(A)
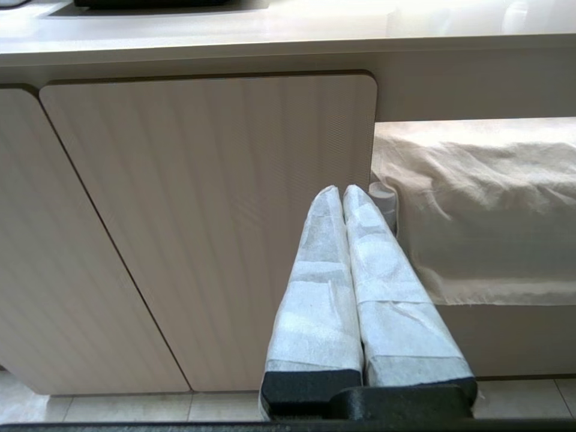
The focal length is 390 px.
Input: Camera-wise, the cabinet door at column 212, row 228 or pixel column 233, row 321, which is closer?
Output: the cabinet door at column 212, row 228
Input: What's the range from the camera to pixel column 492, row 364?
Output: 37.9 inches
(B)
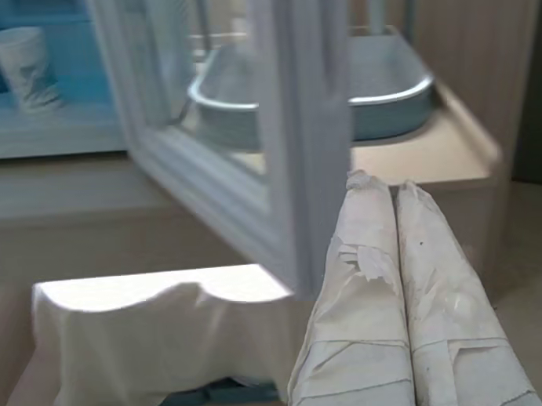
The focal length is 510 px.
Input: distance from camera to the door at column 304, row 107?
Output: 12.9 inches
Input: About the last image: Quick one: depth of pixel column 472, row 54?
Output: 47.4 inches
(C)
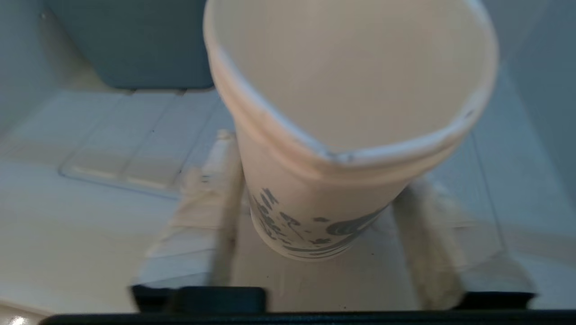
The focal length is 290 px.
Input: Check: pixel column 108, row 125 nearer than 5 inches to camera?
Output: nope
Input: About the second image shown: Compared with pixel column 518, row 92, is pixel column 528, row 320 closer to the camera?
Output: nope
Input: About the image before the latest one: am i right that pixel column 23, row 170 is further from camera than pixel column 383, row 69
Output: nope
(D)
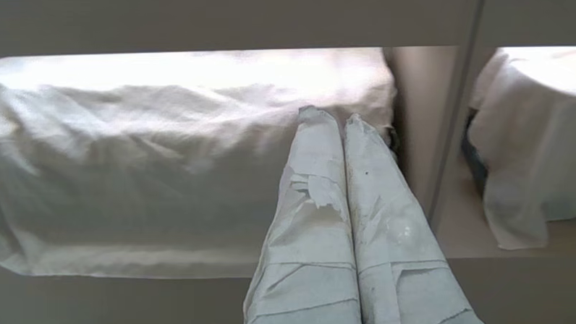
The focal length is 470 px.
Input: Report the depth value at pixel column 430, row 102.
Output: 25.2 inches
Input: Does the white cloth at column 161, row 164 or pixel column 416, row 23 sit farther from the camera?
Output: the white cloth at column 161, row 164
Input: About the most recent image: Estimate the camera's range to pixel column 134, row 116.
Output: 31.4 inches
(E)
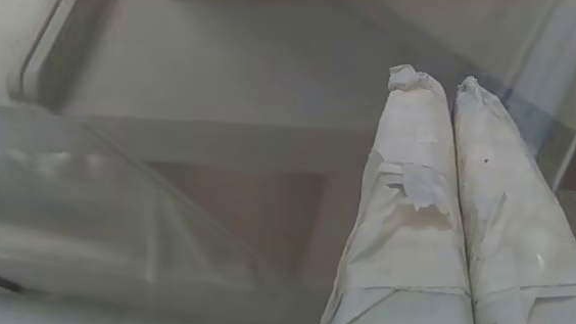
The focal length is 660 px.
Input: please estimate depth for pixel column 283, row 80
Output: 18.9 inches
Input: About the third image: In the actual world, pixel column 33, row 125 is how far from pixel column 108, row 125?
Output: 1.8 inches
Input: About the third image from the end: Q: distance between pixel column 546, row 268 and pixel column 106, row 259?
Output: 7.8 inches
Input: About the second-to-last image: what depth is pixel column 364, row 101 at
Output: 29.8 inches
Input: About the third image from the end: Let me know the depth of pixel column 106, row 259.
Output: 5.2 inches
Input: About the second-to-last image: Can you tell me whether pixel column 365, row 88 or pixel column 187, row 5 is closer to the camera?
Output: pixel column 187, row 5
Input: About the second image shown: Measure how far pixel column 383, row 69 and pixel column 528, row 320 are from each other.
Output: 41.7 inches
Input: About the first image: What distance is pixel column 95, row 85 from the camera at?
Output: 18.8 inches
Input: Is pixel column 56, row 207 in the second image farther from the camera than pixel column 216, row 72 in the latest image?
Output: yep
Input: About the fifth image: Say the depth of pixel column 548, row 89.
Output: 15.2 inches
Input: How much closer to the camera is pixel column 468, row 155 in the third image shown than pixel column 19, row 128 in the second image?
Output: 21.4 inches
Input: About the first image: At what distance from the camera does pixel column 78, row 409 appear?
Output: 42.7 inches
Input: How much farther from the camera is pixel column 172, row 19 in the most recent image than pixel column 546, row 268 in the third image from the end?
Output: 16.7 inches
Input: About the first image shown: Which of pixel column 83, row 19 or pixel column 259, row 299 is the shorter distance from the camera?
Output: pixel column 83, row 19
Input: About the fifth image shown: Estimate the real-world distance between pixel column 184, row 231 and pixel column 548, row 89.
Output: 26.5 inches
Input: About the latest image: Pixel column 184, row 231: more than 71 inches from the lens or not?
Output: nope
